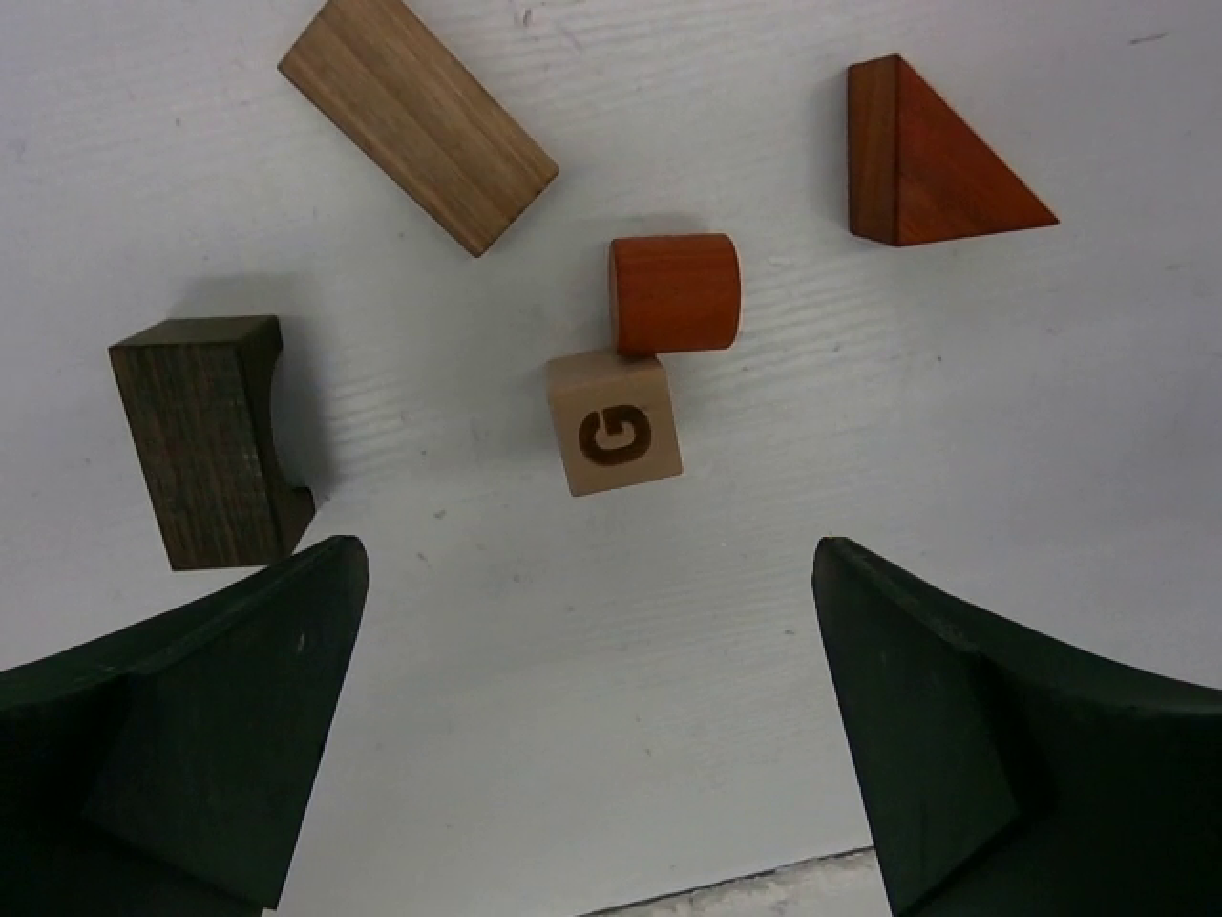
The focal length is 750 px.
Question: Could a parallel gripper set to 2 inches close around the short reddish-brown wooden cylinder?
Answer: yes

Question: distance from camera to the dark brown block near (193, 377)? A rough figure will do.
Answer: The dark brown block near (193, 377) sits about 7 inches away.

